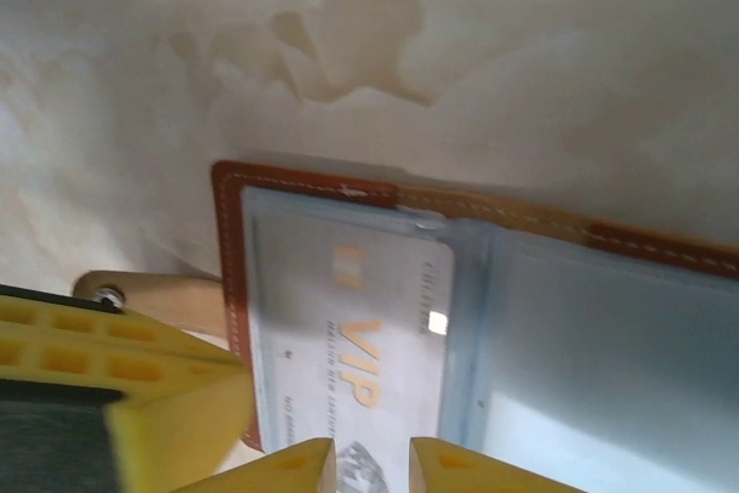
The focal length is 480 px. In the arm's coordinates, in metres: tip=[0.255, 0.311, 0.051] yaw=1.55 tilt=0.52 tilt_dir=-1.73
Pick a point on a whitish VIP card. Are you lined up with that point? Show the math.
Whitish VIP card: pixel (350, 299)
Going straight down, the gripper lands at: (432, 382)
Error right in the image ≈ -0.023 m
Error up in the image ≈ 0.018 m
Image right, in the arm's axes = (cos(yaw), sin(yaw)) = (cos(1.55), sin(1.55)) = (0.021, 1.000)
Image up, in the arm's axes = (-sin(yaw), cos(yaw)) = (-1.000, 0.021)
Move = error right × image right + error up × image up = -0.023 × (0.021, 1.000) + 0.018 × (-1.000, 0.021) = (-0.018, -0.023) m
Target = tip + move = (0.255, 0.311) + (-0.018, -0.023) = (0.237, 0.288) m
Distance to move = √((-0.018)² + (-0.023)²) = 0.029 m
Lined up (within 0.02 m)? 0.029 ≥ 0.02, so no
